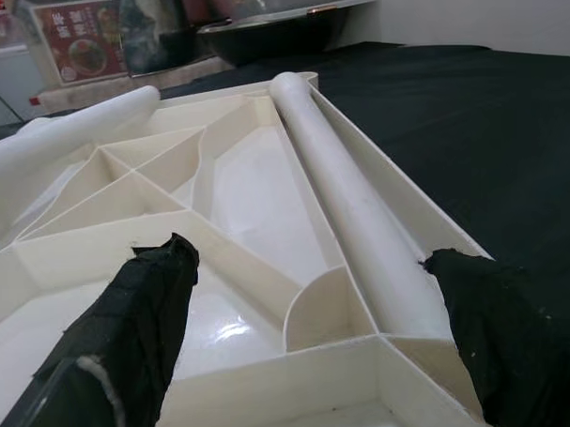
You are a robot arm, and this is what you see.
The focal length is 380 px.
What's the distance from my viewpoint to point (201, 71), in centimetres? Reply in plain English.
Seen from the camera, point (201, 71) lies at a depth of 102.7 centimetres.
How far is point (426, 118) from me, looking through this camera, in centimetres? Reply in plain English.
The distance between the lens and point (426, 118) is 38.1 centimetres.
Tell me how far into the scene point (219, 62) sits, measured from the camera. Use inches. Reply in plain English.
From the lens, point (219, 62) is about 40.7 inches away.
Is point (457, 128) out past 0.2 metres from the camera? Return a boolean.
True
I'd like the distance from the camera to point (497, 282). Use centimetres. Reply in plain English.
Relative to the camera, point (497, 282) sits at a depth of 7.2 centimetres.
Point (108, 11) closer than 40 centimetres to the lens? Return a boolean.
False
